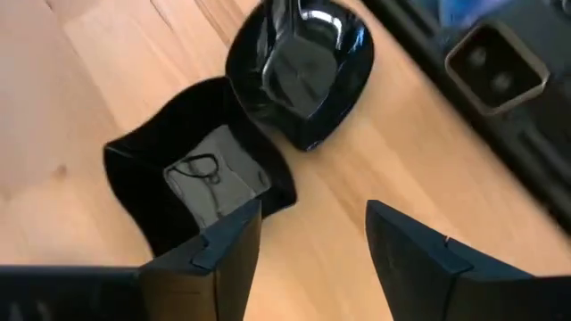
Q1. If you measured straight from the spot at (433, 109) to the spot at (168, 193) with a ruler, what would you get?
A: 0.181 m
B: 0.091 m
A1. A

Q2. Does the spot at (23, 63) appear deeper in the image than the spot at (181, 233)?
A: No
B: Yes
A2. B

Q3. From where the camera stands, is the spot at (497, 30) or the spot at (305, 77) closer?
A: the spot at (497, 30)
B: the spot at (305, 77)
A3. A

Q4. What's the depth of the spot at (168, 193) in this frame?
A: 0.088 m
B: 0.377 m
C: 0.182 m
A4. C

